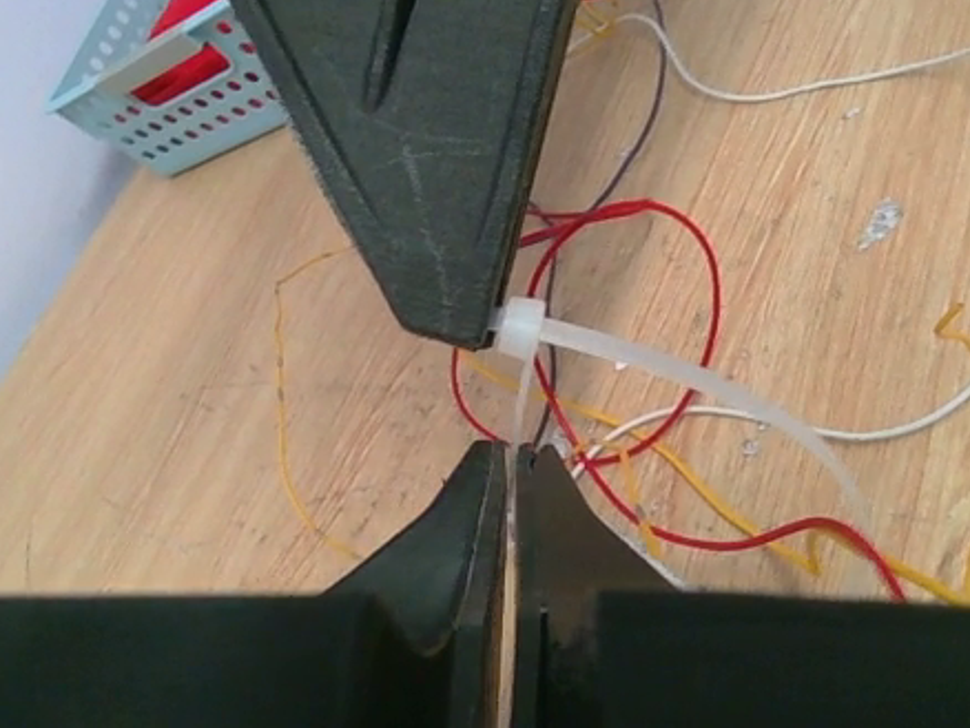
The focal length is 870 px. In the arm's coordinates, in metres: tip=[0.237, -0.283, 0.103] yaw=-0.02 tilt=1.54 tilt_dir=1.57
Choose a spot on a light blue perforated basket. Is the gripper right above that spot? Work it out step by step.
Light blue perforated basket: at (231, 109)
Where the gripper would land: (706, 639)
Offset right in the picture ≈ -0.224 m
Offset up in the picture ≈ 0.344 m
Picture right, in the arm's axes = (cos(yaw), sin(yaw)) = (cos(-0.02), sin(-0.02)) = (1.000, -0.020)
Picture up, in the arm's axes = (-sin(yaw), cos(yaw)) = (0.020, 1.000)
Move = offset right × picture right + offset up × picture up = -0.224 × (1.000, -0.020) + 0.344 × (0.020, 1.000) = (-0.217, 0.348) m
Goal = tip + move = (0.237, -0.283) + (-0.217, 0.348) = (0.020, 0.065) m
Length of the move = √((-0.217)² + 0.348²) = 0.410 m
Lined up (within 0.02 m)? 0.410 ≥ 0.02, so no
